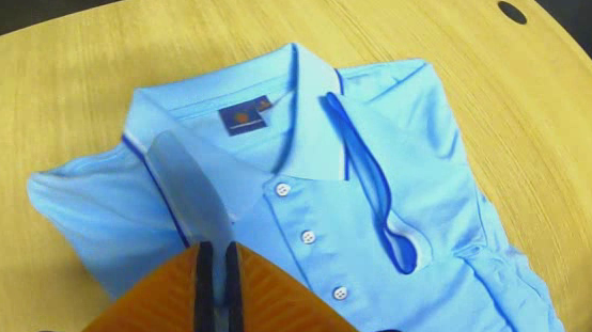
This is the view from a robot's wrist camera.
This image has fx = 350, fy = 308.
When point (485, 10) and point (73, 177) are compared by distance to the camera, the closer is point (73, 177).
Measured point to point, point (73, 177) and point (423, 104) are 26.9 cm apart.
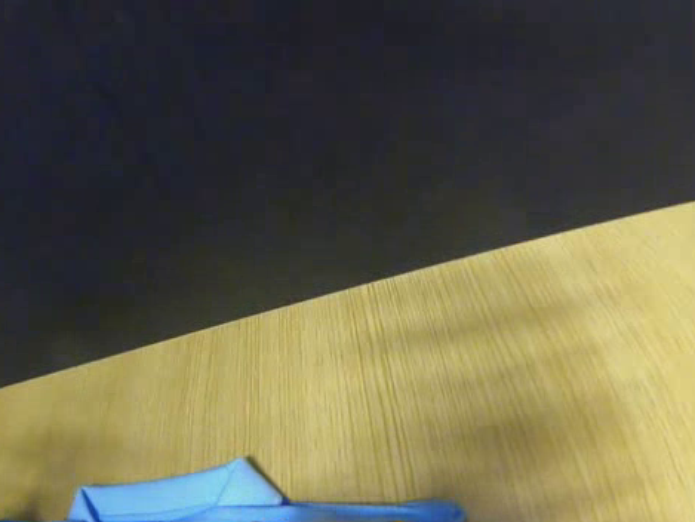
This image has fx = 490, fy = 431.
When point (145, 303) and point (391, 52) are compared by distance to the camera, the closer is point (391, 52).
Measured point to point, point (89, 467) and point (234, 487) are 14.3 cm apart.
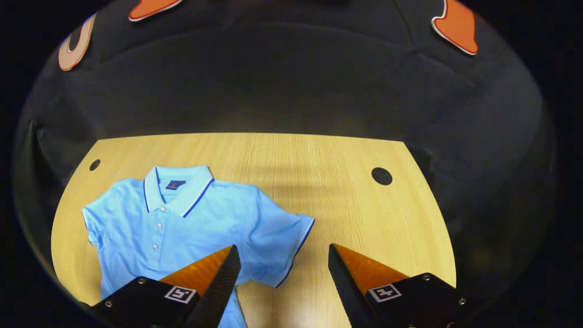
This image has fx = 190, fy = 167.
When point (216, 130) and point (387, 204) are compared by distance to the camera, the closer is point (387, 204).
Measured point to point, point (408, 84) and point (183, 246) are 52.9 cm apart.
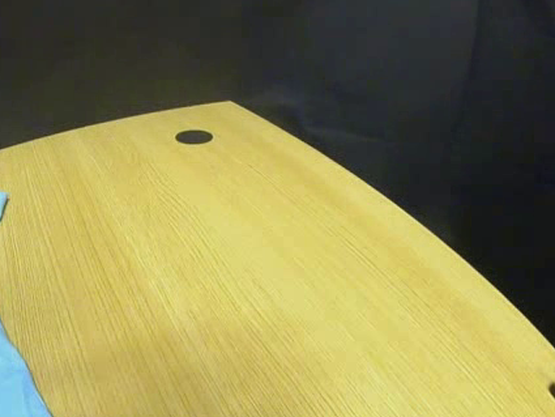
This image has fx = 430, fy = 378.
When point (242, 52) and point (163, 38) are compared by distance to the camera, the closer is point (163, 38).
Measured point to point, point (208, 198) and point (242, 52) are 36.7 cm apart.
